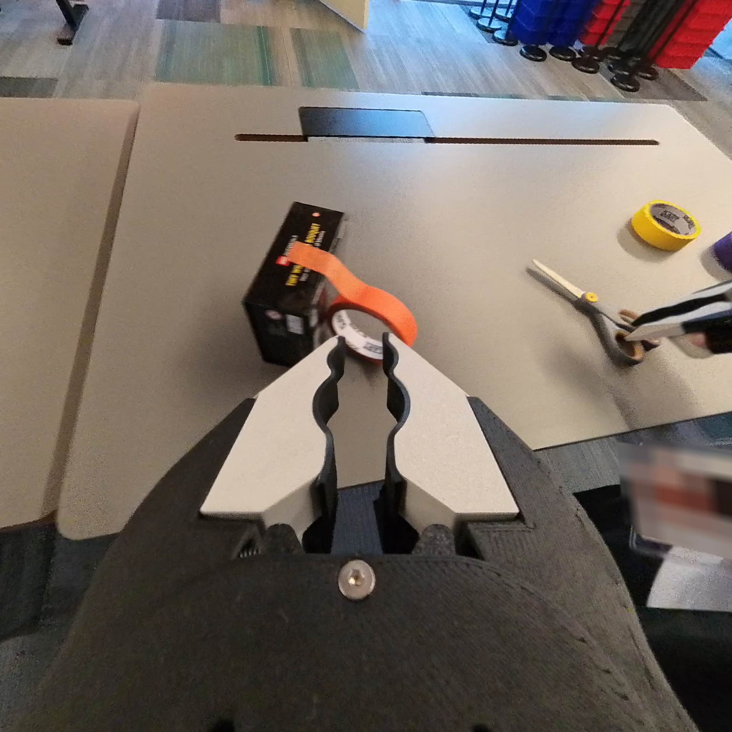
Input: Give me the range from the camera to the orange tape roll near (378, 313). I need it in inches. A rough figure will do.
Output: Close to 11 inches.
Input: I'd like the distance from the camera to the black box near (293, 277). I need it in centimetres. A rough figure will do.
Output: About 27 centimetres.
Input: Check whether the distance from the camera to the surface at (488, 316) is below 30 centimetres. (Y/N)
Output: N.
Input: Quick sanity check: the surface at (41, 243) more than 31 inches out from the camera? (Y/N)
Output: N.
